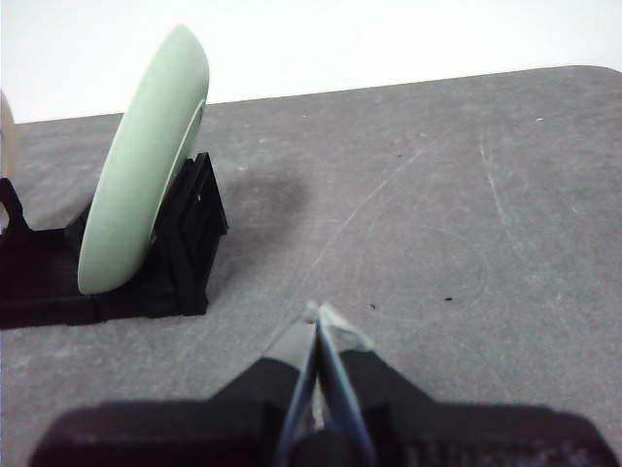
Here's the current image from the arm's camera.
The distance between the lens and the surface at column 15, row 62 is 69.2 cm.
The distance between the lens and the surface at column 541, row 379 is 24.3 cm.
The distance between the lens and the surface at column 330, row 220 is 40.1 cm.
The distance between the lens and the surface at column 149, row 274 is 30.4 cm.
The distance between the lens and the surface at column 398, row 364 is 26.1 cm.
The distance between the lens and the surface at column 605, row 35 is 67.9 cm.
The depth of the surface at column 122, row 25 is 66.7 cm.
